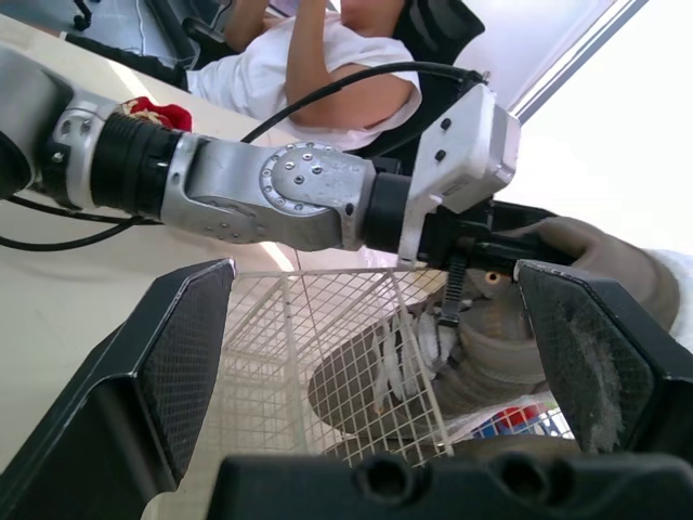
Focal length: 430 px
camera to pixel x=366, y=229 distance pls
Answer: approx. 239 millimeters
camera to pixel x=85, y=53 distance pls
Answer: approx. 555 millimeters
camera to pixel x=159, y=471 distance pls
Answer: approx. 68 millimeters
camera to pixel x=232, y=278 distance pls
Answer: approx. 105 millimeters
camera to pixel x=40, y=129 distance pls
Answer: approx. 218 millimeters
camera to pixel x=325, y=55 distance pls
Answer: approx. 909 millimeters
